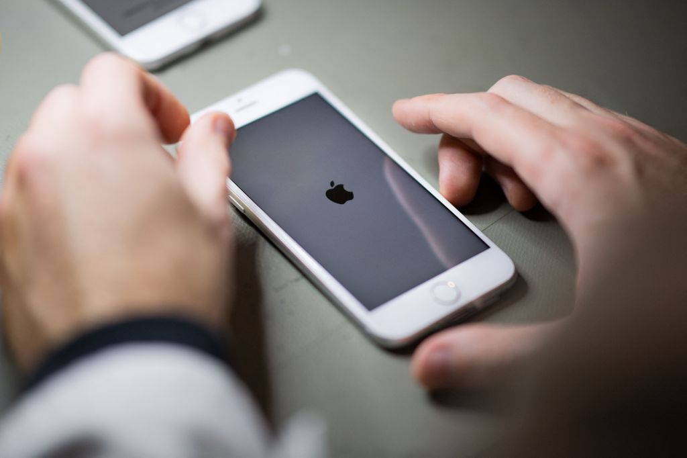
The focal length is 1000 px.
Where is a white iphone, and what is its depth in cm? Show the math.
Position in the image: (355, 212)
Endpoints: (229, 97), (465, 314)
Size in the image = √((465 - 229)² + (314 - 97)²) = 321 px
True size ≈ 13.1 cm
Depth = focal length × true size / size in the image = 1000 × 13.1 / 321 = 40.8 cm
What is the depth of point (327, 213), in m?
0.41
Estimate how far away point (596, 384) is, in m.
0.35
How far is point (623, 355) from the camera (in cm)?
35.1
